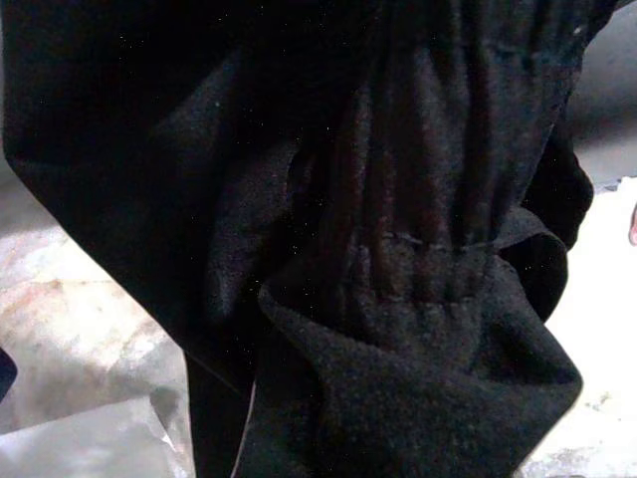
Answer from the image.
### The surface at (597, 447) farther than the surface at (412, 407) by? Give it in cm.
55.0 centimetres

### How far off is the cloth at (397, 259) from whoever took this picture? Give it in cm.
6.0 centimetres

### what depth is the surface at (278, 146) at
Give it in cm.
8.1 centimetres

### What is the direct line distance between the cloth at (397, 259) and the surface at (278, 146)? Give it in cm.
3.6 centimetres

### Kindly provide the distance between the surface at (417, 75) and the surface at (412, 407). Give it in cm.
4.8 centimetres

### From the camera, how far is the surface at (417, 75)? Give it in cm.
5.8 centimetres

